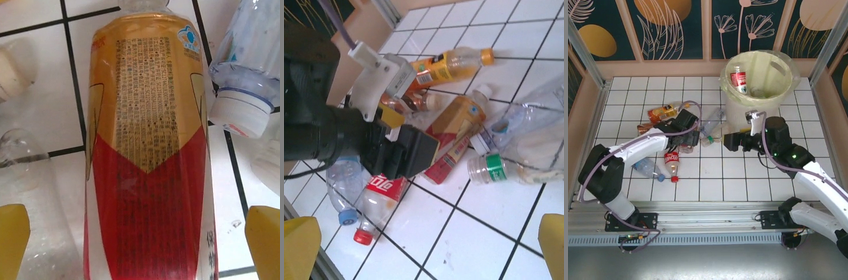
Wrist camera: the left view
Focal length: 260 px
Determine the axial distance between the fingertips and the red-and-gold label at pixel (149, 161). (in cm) 3.1
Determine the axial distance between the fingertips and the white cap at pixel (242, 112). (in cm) 6.2
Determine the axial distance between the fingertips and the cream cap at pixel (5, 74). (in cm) 9.7
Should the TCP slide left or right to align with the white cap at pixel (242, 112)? right
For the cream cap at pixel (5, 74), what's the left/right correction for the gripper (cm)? left: 8.5
